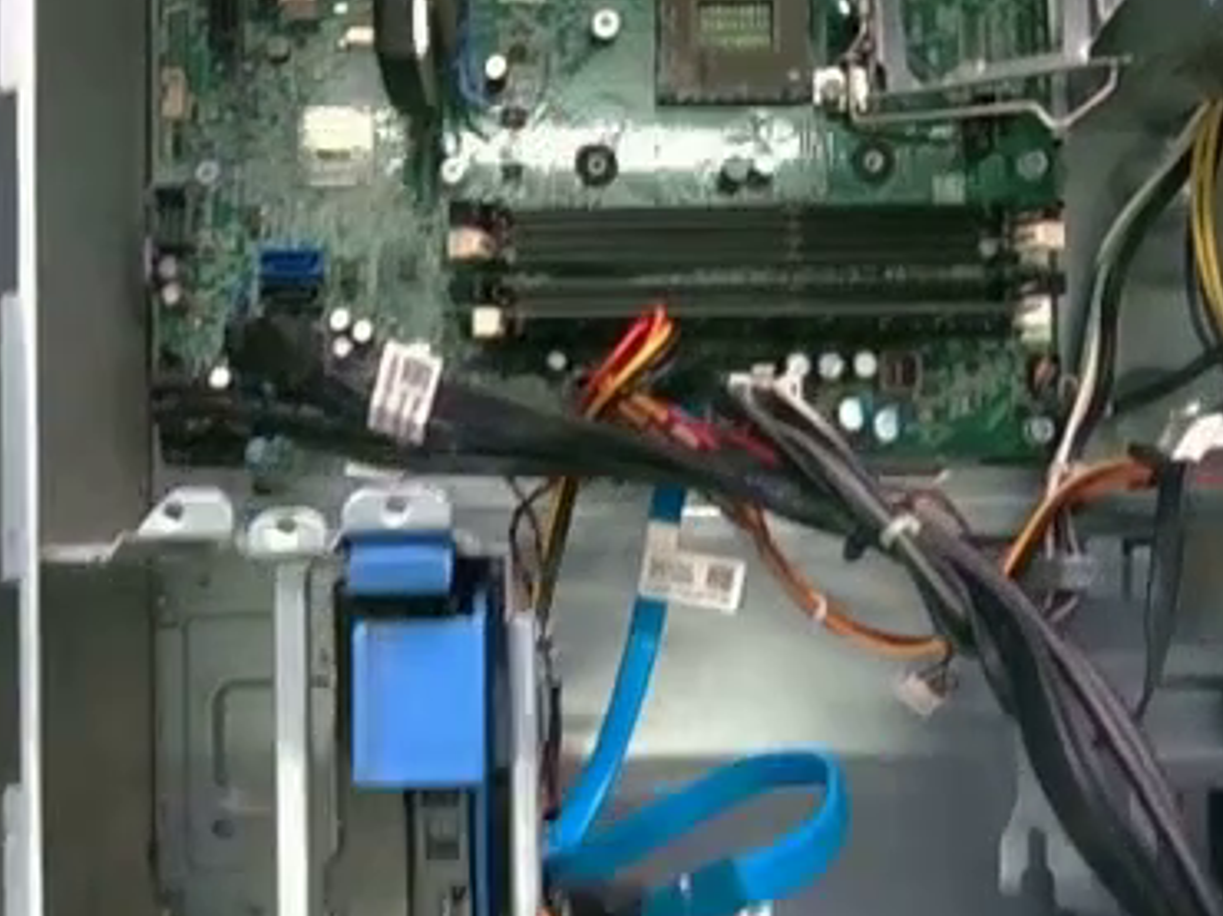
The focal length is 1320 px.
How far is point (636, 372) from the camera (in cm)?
29.1
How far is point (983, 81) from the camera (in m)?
0.340
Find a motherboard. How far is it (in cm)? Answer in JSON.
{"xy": [586, 4], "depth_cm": 35.8}
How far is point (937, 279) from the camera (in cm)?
34.3
